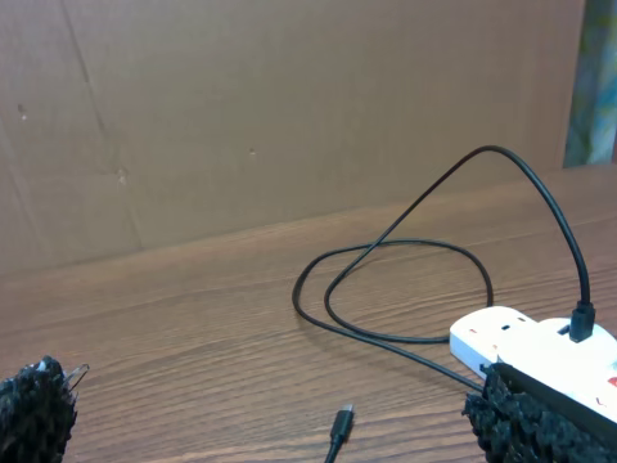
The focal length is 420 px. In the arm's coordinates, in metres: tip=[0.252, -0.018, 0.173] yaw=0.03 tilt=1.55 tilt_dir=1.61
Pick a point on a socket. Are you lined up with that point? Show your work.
Socket: pixel (530, 340)
Spot straight below the gripper: below the image
Gap right in the image ≈ 0.139 m
Gap up in the image ≈ 0.141 m
Image right, in the arm's axes = (cos(yaw), sin(yaw)) = (cos(0.03), sin(0.03)) = (1.000, 0.030)
Image up, in the arm's axes = (-sin(yaw), cos(yaw)) = (-0.030, 1.000)
Move = gap right × image right + gap up × image up = 0.139 × (1.000, 0.030) + 0.141 × (-0.030, 1.000) = (0.135, 0.145) m
Target = tip + move = (0.252, -0.018) + (0.135, 0.145) = (0.387, 0.127) m
Length of the move = √(0.135² + 0.145²) = 0.198 m
Lined up (within 0.02 m)? 0.198 ≥ 0.02, so no
